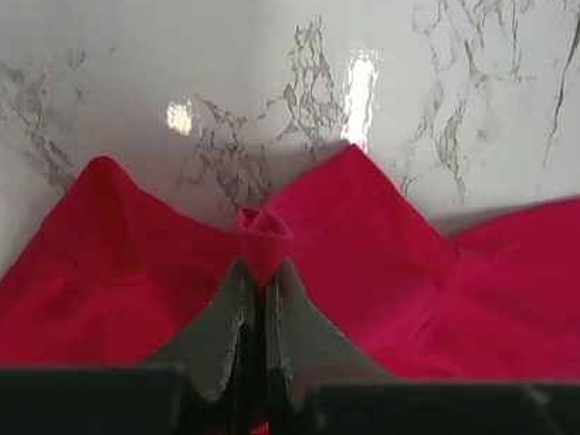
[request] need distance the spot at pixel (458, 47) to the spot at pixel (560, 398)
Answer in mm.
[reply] Roughly 237 mm in a straight line.
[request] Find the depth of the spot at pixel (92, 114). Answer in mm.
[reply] It's roughly 183 mm from the lens.
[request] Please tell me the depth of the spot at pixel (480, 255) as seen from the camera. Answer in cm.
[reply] 29.6 cm or so.
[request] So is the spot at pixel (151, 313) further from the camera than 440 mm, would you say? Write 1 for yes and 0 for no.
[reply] 0
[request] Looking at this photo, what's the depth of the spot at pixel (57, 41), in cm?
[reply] Somewhere near 17.0 cm.
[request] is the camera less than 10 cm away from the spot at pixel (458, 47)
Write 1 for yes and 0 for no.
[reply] 0
